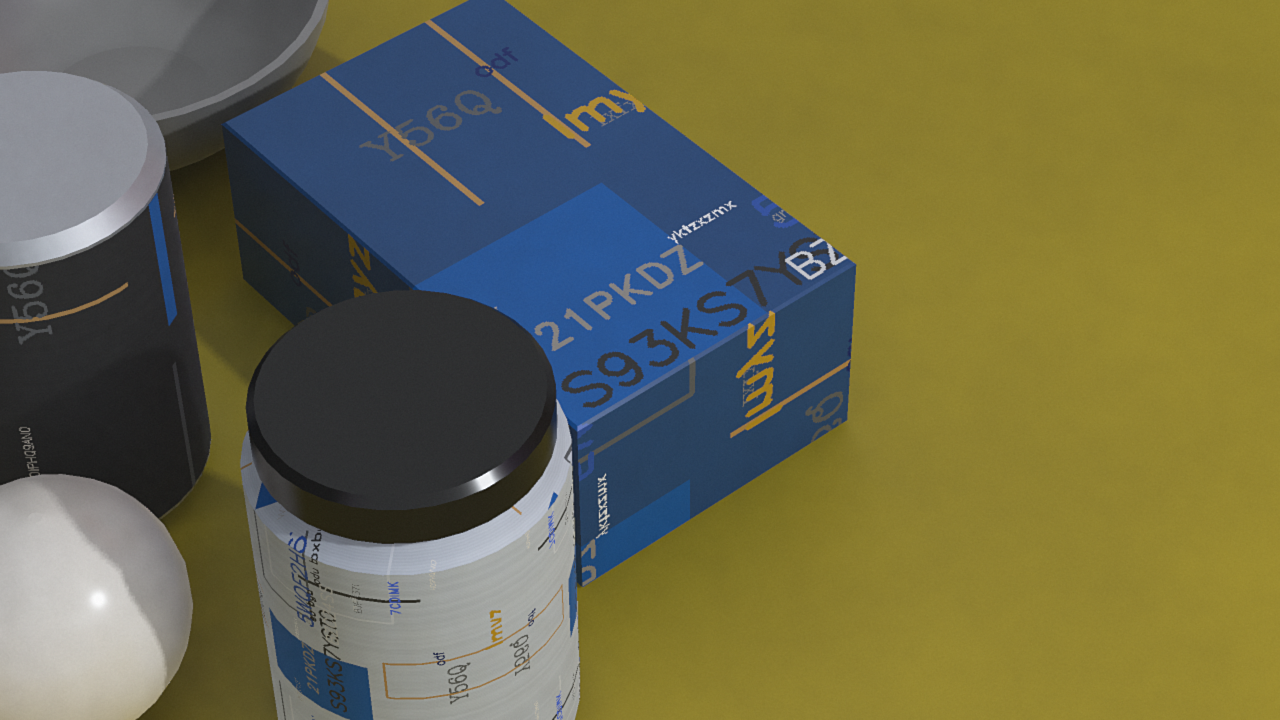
### Determine whether the box near column 564, row 244 is located at a distance greater than 1100 millimeters from the camera.
no

### So how far away from us is the jar near column 413, row 515 in this picture?
Maybe 640 millimeters.

### The box near column 564, row 244 is how far from the jar near column 413, row 515?
Close to 153 millimeters.

### Is the surface at column 722, row 212 further back in the scene than the surface at column 714, row 83?
no

### Where along the depth axis is the surface at column 696, row 351, counting from the camera?
I'd estimate 746 millimeters.

### Estimate depth: the surface at column 439, row 379.
Close to 665 millimeters.

### Let me know the depth of the surface at column 427, row 87.
823 millimeters or so.

### From the camera, how far is the surface at column 1029, row 74?
About 920 millimeters.

